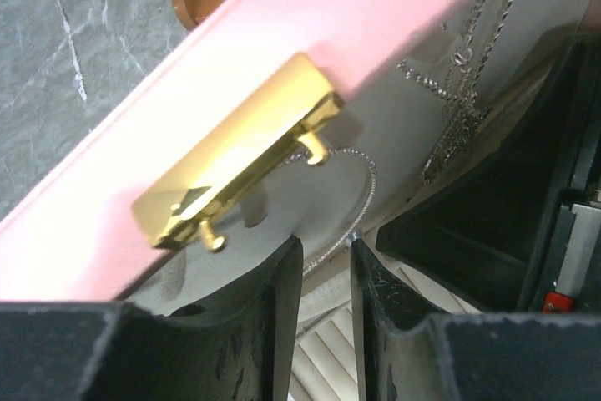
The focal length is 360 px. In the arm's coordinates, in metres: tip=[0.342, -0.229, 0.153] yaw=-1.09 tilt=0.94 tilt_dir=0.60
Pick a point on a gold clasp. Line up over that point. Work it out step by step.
Gold clasp: at (275, 121)
Where the gripper would land: (359, 233)
Offset right in the image: about 0.001 m
Offset up in the image: about 0.033 m
Image right, in the arm's axes = (cos(yaw), sin(yaw)) = (cos(-1.09), sin(-1.09)) = (0.462, -0.887)
Image up, in the arm's axes = (-sin(yaw), cos(yaw)) = (0.887, 0.462)
Move = offset right * image right + offset up * image up = 0.001 * (0.462, -0.887) + 0.033 * (0.887, 0.462) = (0.030, 0.014) m
New position = tip + move = (0.342, -0.229) + (0.030, 0.014) = (0.372, -0.215) m
Distance to move = sqrt(0.030^2 + 0.014^2) = 0.033 m
Lined up to begin with (within 0.02 m)? 0.033 >= 0.02, so no
